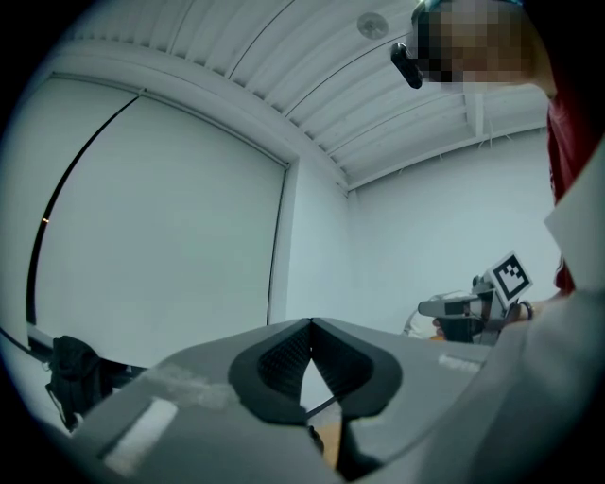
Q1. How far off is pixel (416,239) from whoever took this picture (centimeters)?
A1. 129.1 cm

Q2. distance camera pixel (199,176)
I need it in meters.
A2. 0.849 m

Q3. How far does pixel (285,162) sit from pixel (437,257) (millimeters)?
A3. 1900 mm

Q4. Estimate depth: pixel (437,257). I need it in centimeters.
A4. 109.8 cm

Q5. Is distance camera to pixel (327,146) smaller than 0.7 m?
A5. no

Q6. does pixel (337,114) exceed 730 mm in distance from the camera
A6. yes

